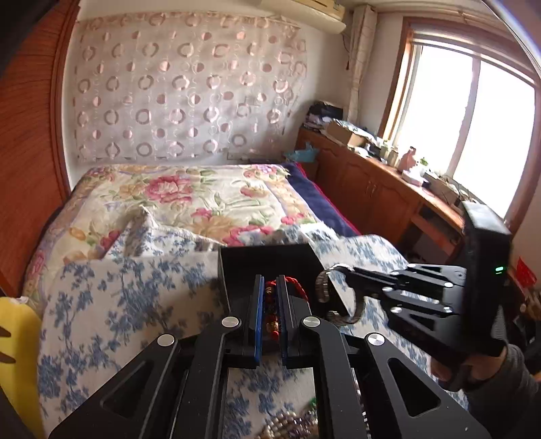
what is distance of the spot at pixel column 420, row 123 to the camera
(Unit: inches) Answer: approx. 52.6 inches
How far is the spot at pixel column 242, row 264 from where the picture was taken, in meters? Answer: approx. 0.273 meters
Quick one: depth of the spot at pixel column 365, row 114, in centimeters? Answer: approx. 172.3 centimeters
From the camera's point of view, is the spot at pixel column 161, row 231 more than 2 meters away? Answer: no
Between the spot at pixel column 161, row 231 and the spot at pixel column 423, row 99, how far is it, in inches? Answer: approx. 87.5 inches
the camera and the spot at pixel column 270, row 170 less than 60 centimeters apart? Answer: no
